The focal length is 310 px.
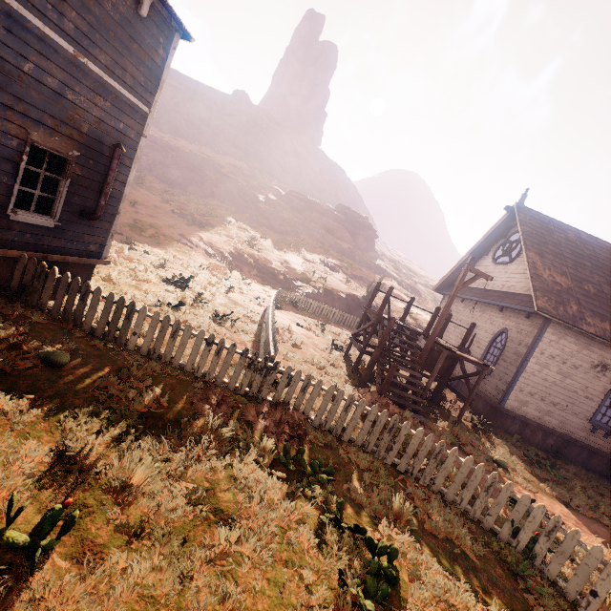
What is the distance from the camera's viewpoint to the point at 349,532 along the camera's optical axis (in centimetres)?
427

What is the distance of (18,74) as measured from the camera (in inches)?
205

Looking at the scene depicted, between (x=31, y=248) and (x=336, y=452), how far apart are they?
7.75 metres

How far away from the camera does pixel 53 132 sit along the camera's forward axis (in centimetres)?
602

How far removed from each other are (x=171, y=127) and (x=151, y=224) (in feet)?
130

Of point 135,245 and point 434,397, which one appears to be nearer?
point 434,397

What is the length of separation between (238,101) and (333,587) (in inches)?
3108

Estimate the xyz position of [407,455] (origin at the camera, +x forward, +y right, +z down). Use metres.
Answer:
(6.32, 2.10, 3.11)

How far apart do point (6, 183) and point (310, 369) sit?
821 cm

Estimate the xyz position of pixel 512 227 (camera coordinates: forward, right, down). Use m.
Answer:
(16.19, 10.95, -4.12)

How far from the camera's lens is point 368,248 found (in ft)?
180

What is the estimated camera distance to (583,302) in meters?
12.3

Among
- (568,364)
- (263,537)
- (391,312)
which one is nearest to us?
(263,537)

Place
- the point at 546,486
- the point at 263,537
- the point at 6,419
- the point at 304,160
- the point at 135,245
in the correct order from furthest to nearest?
1. the point at 304,160
2. the point at 135,245
3. the point at 546,486
4. the point at 6,419
5. the point at 263,537

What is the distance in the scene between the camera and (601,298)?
12.8m

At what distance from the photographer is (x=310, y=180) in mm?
68562

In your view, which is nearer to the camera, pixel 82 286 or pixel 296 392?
pixel 82 286

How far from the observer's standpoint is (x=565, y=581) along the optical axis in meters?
5.05

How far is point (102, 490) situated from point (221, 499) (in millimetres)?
1376

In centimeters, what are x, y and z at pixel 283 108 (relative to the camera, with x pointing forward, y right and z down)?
(7812, -574, -5042)

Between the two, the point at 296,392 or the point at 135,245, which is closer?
the point at 296,392

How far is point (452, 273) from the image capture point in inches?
805

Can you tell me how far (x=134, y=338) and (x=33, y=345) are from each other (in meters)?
1.59
